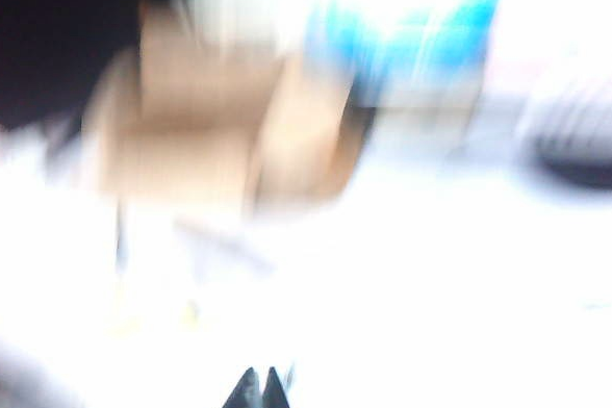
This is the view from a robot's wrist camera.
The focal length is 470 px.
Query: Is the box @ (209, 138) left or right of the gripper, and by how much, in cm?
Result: Roughly 7.5 cm to the left for the box @ (209, 138).
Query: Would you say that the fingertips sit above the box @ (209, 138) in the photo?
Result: No.
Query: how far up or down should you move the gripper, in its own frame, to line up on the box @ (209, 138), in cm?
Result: In the gripper frame, the vertical correction needed to align with the box @ (209, 138) is 8.1 cm down.
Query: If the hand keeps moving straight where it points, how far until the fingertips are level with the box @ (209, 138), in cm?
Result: 27.7 cm in the pointing direction.
